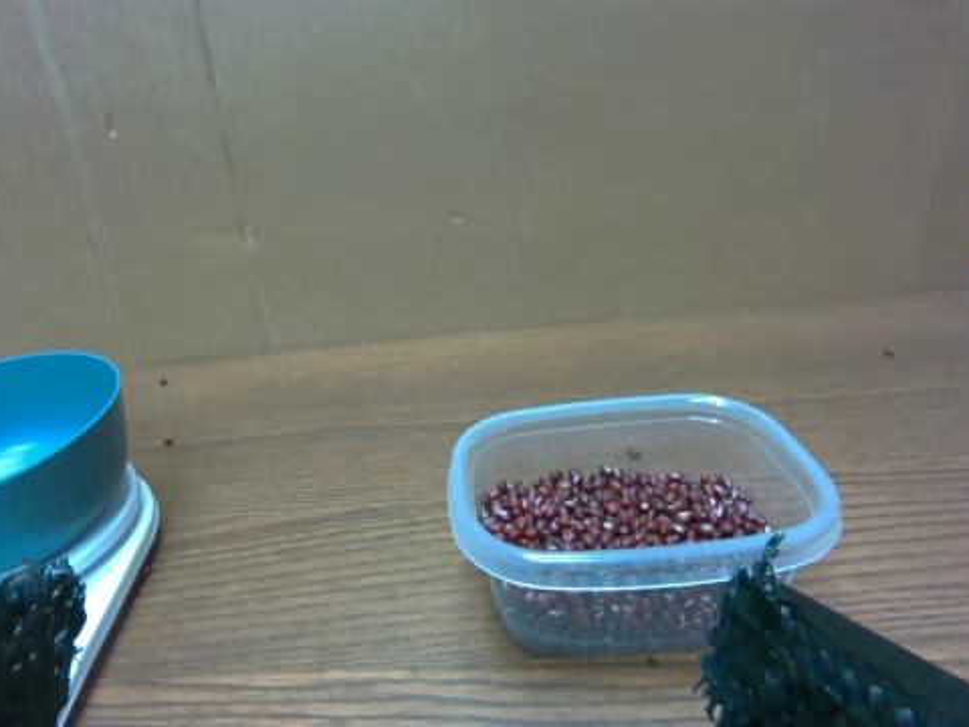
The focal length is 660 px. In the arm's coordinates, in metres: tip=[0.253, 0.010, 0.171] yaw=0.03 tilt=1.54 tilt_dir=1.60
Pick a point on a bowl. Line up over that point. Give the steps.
Bowl: pixel (586, 602)
Where the gripper would land: below the picture
Offset right in the picture ≈ 0.058 m
Offset up in the picture ≈ 0.124 m
Picture right, in the arm's axes = (cos(yaw), sin(yaw)) = (cos(0.03), sin(0.03)) = (1.000, 0.030)
Picture up, in the arm's axes = (-sin(yaw), cos(yaw)) = (-0.030, 1.000)
Move = offset right × picture right + offset up × picture up = 0.058 × (1.000, 0.030) + 0.124 × (-0.030, 1.000) = (0.054, 0.126) m
New position = tip + move = (0.253, 0.010) + (0.054, 0.126) = (0.307, 0.136) m
Distance to move = √(0.054² + 0.126²) = 0.137 m
Already lined up (within 0.02 m)? 0.137 ≥ 0.02, so no
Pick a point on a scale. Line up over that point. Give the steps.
Scale: pixel (108, 556)
Where the gripper would land: below the picture
Offset right in the picture ≈ -0.182 m
Offset up in the picture ≈ 0.201 m
Picture right, in the arm's axes = (cos(yaw), sin(yaw)) = (cos(0.03), sin(0.03)) = (1.000, 0.030)
Picture up, in the arm's axes = (-sin(yaw), cos(yaw)) = (-0.030, 1.000)
Move = offset right × picture right + offset up × picture up = -0.182 × (1.000, 0.030) + 0.201 × (-0.030, 1.000) = (-0.188, 0.196) m
New position = tip + move = (0.253, 0.010) + (-0.188, 0.196) = (0.065, 0.206) m
Distance to move = √((-0.188)² + 0.196²) = 0.272 m
Already lined up (within 0.02 m)? 0.272 ≥ 0.02, so no
